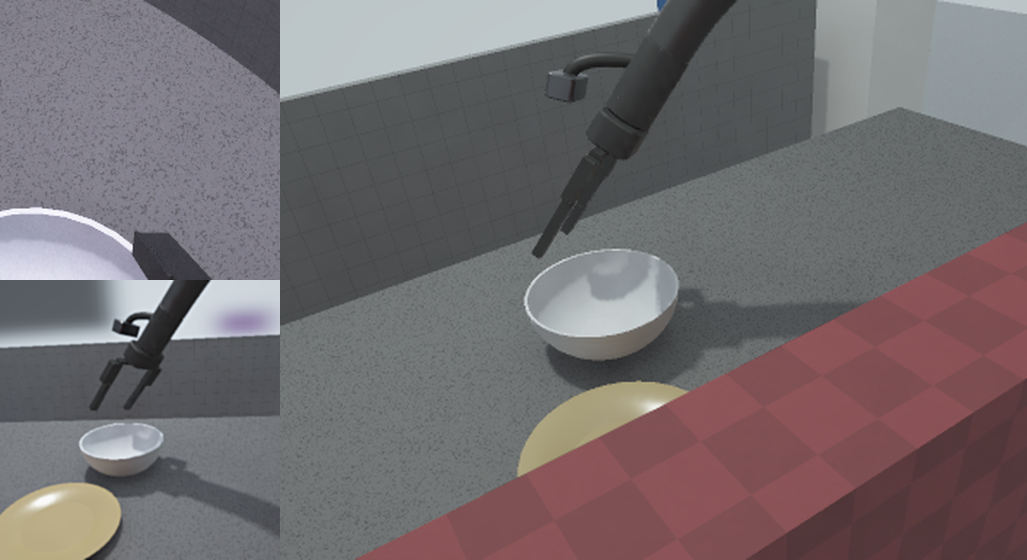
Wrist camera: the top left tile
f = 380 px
Need the farther of the spot at (x=260, y=28) and the spot at (x=205, y=235) from the camera. Use a full sentence. -> Of the pair the spot at (x=260, y=28) and the spot at (x=205, y=235), the one farther out is the spot at (x=260, y=28).
Need the farther of the spot at (x=139, y=62) and the spot at (x=165, y=219) from the camera. Use a full sentence. -> Of the pair the spot at (x=139, y=62) and the spot at (x=165, y=219), the one farther out is the spot at (x=139, y=62).
Need the farther of the spot at (x=147, y=177) and the spot at (x=190, y=22) from the camera. Use a full sentence. -> Of the pair the spot at (x=147, y=177) and the spot at (x=190, y=22), the one farther out is the spot at (x=190, y=22).
Not the pixel distance, the real one: how far is the spot at (x=165, y=219) from the spot at (x=260, y=28) in mm? Use a full sentence. -> The distance separating the spot at (x=165, y=219) and the spot at (x=260, y=28) is roughly 436 mm.
